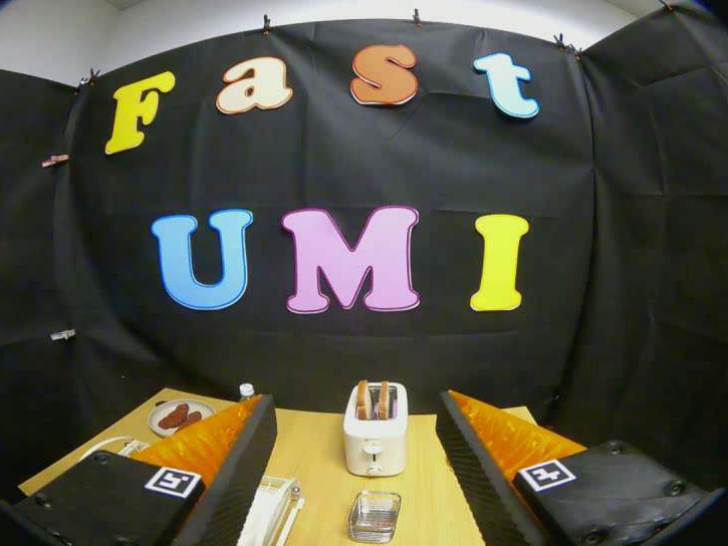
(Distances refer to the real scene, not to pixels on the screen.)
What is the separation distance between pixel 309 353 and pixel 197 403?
0.38 metres

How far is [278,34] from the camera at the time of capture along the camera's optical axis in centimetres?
75.8

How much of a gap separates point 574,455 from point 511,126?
98.1cm

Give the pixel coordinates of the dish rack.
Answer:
[271,520]

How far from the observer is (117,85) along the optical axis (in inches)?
29.83

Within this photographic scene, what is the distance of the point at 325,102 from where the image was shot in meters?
0.79

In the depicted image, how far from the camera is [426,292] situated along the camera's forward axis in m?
0.85

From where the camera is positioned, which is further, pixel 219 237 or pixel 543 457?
pixel 219 237

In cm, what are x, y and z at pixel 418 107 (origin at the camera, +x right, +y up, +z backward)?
(15.2, 52.2, -79.4)

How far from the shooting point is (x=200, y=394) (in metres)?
0.92

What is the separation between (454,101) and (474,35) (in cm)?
35.5

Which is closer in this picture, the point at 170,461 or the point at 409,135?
the point at 170,461

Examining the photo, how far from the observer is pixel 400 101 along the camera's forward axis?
800 mm

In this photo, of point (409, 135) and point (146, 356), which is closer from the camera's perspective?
point (409, 135)

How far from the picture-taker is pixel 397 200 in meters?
0.83

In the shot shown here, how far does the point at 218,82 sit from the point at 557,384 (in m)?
1.57

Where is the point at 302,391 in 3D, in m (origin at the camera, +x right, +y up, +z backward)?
(-0.178, -0.400, -0.895)

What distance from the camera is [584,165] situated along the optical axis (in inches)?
31.81
